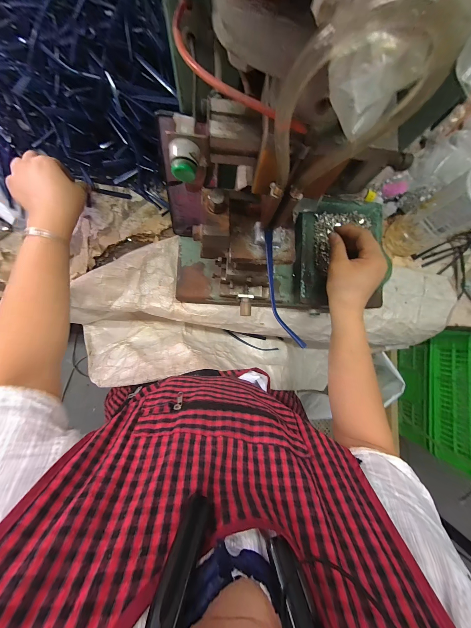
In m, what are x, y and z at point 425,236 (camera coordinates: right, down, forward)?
(0.398, -0.162, 0.468)

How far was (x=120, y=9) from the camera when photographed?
28.2 cm

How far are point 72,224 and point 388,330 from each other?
679mm

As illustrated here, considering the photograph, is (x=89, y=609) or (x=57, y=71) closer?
(x=89, y=609)

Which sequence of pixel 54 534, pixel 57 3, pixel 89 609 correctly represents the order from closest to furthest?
pixel 89 609 < pixel 54 534 < pixel 57 3

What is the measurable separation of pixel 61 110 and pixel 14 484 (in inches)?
18.16

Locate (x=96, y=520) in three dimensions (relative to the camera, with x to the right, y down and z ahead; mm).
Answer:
(-108, 160, 173)

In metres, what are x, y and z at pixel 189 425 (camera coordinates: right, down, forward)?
(-0.053, 0.127, 0.256)

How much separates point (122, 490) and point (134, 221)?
17.52 inches

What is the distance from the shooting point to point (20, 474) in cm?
18.9

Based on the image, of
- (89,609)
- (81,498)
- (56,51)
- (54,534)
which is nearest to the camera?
(89,609)

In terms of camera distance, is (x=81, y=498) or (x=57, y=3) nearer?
(x=81, y=498)

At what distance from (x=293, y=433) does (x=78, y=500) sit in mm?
228

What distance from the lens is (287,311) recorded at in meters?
0.488

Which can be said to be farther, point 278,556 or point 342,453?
point 342,453

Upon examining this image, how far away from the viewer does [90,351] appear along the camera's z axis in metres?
0.545

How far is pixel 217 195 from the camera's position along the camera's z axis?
234mm

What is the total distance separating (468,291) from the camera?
27.35 inches

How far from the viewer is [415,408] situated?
1.777 meters

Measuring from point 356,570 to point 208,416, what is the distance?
176 mm

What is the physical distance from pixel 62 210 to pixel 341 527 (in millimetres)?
495

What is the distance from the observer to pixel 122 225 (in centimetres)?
45.4

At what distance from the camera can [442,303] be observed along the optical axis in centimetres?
60.4
